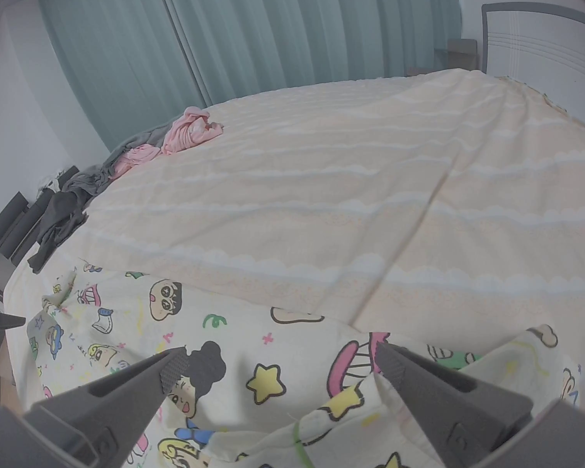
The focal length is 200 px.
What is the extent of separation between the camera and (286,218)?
0.20m

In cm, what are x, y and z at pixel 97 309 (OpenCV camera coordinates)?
(-20.3, 7.6, 14.3)

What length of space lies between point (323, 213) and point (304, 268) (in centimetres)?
6.4

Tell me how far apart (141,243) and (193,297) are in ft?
0.52

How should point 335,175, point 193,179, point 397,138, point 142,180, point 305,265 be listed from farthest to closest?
point 142,180, point 193,179, point 397,138, point 335,175, point 305,265

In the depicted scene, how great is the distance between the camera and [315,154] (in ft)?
0.96

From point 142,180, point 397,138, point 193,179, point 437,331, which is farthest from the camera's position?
point 142,180

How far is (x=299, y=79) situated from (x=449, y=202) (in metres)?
1.35

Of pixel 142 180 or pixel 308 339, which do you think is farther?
pixel 142 180

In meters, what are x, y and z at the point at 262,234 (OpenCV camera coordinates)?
(-0.029, 0.000, 0.193)

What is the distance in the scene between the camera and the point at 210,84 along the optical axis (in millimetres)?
1199

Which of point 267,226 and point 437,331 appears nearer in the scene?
point 437,331

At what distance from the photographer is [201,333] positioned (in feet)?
0.43

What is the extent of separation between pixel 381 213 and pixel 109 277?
30.7cm

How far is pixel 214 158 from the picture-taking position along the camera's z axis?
1.248ft

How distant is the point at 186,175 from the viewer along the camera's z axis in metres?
0.35

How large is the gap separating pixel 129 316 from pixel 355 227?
23.3 centimetres

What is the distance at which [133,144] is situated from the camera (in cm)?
54.6

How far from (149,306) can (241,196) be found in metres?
0.17

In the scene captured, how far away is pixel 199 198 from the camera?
0.899 feet

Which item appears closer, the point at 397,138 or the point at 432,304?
the point at 432,304

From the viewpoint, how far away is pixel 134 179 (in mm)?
461

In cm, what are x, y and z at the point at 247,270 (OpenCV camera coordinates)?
(-3.8, 3.2, 16.7)
